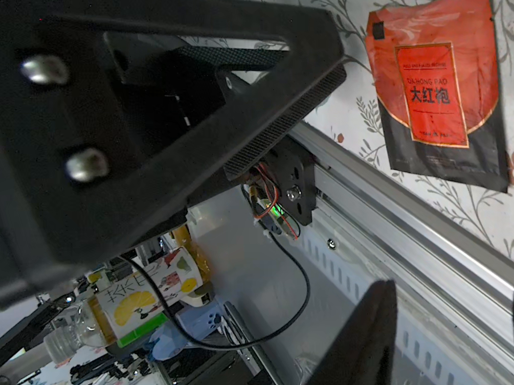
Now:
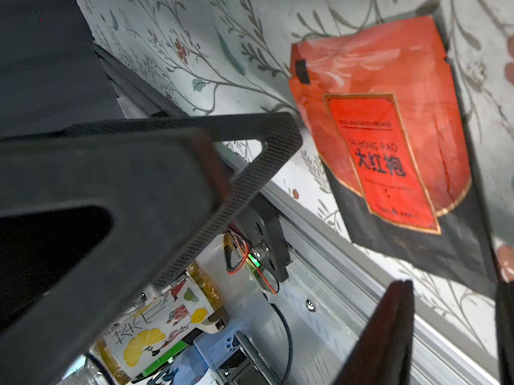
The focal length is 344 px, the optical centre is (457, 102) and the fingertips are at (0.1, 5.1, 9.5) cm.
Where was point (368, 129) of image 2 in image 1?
[426, 69]
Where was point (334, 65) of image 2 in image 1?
[408, 24]
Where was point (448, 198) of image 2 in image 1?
[478, 118]
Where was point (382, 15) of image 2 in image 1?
out of view
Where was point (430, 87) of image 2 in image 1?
[478, 37]
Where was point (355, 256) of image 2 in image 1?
[385, 189]
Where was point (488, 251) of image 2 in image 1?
[503, 156]
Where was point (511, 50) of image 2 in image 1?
out of view
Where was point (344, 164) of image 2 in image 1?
[398, 101]
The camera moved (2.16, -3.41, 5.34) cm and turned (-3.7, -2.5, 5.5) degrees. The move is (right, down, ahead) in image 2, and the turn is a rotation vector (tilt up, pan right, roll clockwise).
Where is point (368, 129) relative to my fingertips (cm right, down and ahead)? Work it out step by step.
Same point in image 1: (426, 69)
Lens distortion: small
Without the rotation = (426, 69) rotated by (3.7, 2.5, -5.5) degrees = (437, 49)
Shift in y = 49 - 129 = -80 px
Pixels from centre = 49 - 102 = -53 px
Depth = (focal length * move down - pixels from centre * move ahead) / shift = (344 * (-3.41) - (-53) * 5.34) / (-80) = (-1173.04 - (-283.02)) / (-80) = -890.02 / (-80) = 11.1 cm
Right of the camera = (x - centre x) * depth / focal length = (368 - 457) * 11.1 / 344 = -2.9 cm
Down from the camera = (y - centre y) * depth / focal length = (129 - 102) * 11.1 / 344 = 0.9 cm
Offset = (right, down, depth) - fingertips = (-2.9, 0.9, 11.1) - (0.1, 5.1, 9.5) = (-3.0, -4.2, 1.6) cm
Between the fingers? no
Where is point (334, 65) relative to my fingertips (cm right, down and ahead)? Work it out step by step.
Same point in image 1: (408, 24)
Lens distortion: small
Without the rotation = (408, 24) rotated by (3.7, 2.5, -5.5) degrees = (414, 5)
Shift in x = 414 - 334 = 80 px
Pixels from centre = 414 - 457 = -43 px
Depth = (focal length * move right - pixels from centre * move ahead) / shift = (344 * 2.16 - (-43) * 5.34) / 80 = (743.04 - (-229.62)) / 80 = 972.66 / 80 = 12.2 cm
Right of the camera = (x - centre x) * depth / focal length = (334 - 457) * 12.2 / 344 = -4.4 cm
Down from the camera = (y - centre y) * depth / focal length = (65 - 102) * 12.2 / 344 = -1.3 cm
Offset = (right, down, depth) - fingertips = (-4.4, -1.3, 12.2) - (0.1, 5.1, 9.5) = (-4.5, -6.4, 2.7) cm
Between the fingers? no
